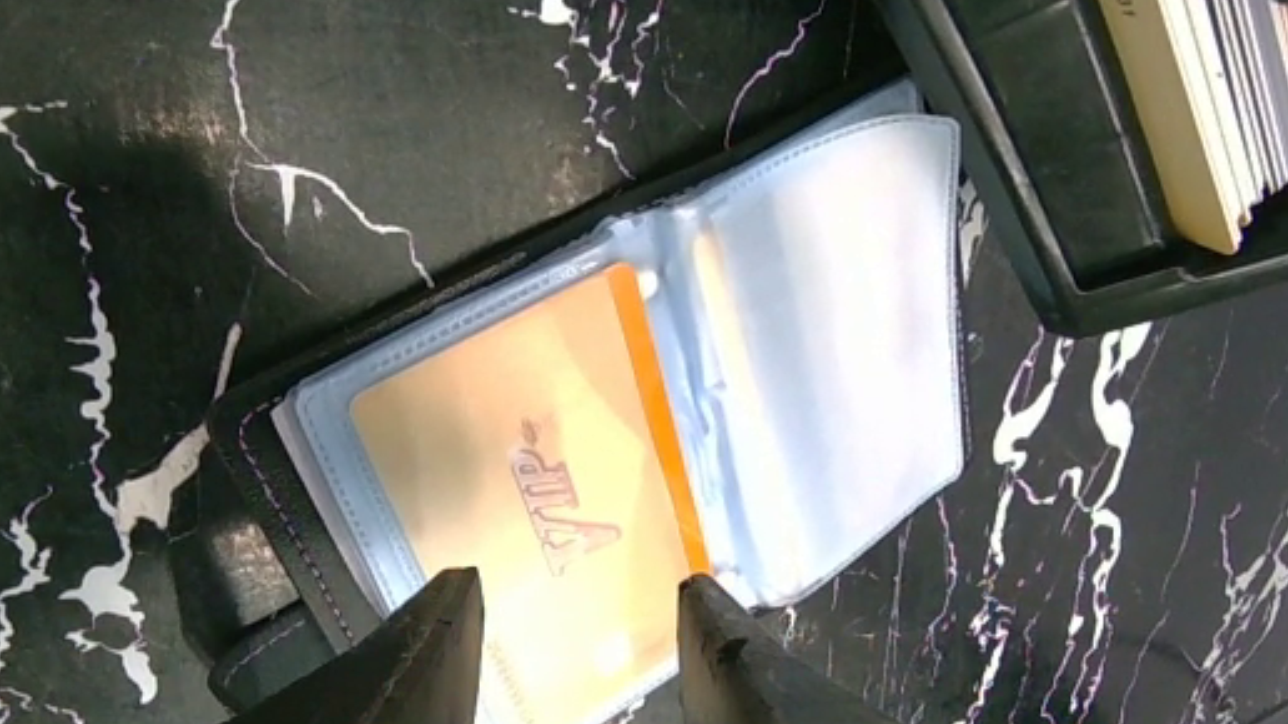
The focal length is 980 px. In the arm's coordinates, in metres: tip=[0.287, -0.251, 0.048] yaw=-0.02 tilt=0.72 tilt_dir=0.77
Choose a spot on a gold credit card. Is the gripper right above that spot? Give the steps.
Gold credit card: pixel (525, 458)
Going straight down, the gripper lands at: (497, 527)
Offset right in the image ≈ 0.005 m
Offset up in the image ≈ 0.012 m
Image right, in the arm's axes = (cos(yaw), sin(yaw)) = (cos(-0.02), sin(-0.02)) = (1.000, -0.020)
Image up, in the arm's axes = (-sin(yaw), cos(yaw)) = (0.020, 1.000)
Move = offset right × image right + offset up × image up = 0.005 × (1.000, -0.020) + 0.012 × (0.020, 1.000) = (0.005, 0.012) m
Target = tip + move = (0.287, -0.251) + (0.005, 0.012) = (0.292, -0.239) m
Length of the move = √(0.005² + 0.012²) = 0.013 m
Lined up (within 0.02 m)? 0.013 < 0.02, so yes
